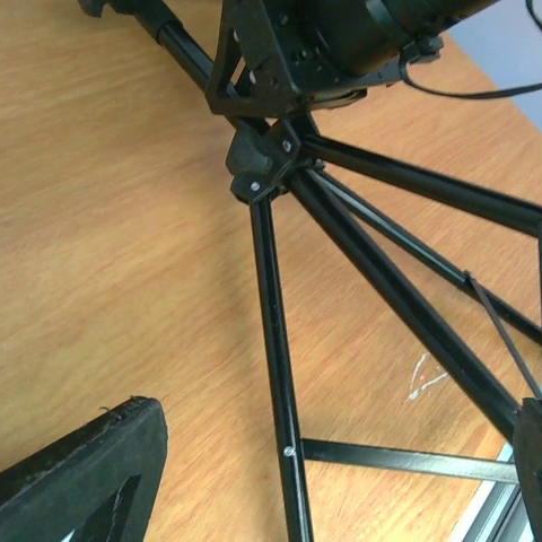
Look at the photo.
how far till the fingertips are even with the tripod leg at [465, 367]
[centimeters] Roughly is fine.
10 centimeters.
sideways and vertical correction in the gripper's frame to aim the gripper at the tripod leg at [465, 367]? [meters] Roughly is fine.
0.06 meters to the right, then 0.07 meters down.
